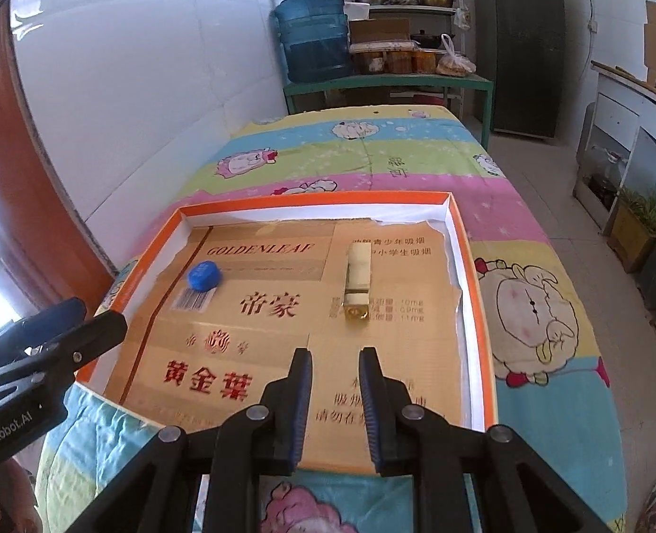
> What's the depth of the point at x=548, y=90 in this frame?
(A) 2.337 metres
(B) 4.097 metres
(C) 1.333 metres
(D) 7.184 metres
(C)
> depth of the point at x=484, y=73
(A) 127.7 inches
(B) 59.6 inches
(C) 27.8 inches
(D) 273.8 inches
(B)
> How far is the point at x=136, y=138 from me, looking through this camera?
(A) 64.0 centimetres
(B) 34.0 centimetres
(B)
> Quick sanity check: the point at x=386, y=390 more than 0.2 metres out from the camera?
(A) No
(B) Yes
(A)
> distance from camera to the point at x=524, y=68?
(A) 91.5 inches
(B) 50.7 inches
(B)
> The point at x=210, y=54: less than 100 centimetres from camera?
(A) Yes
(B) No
(A)
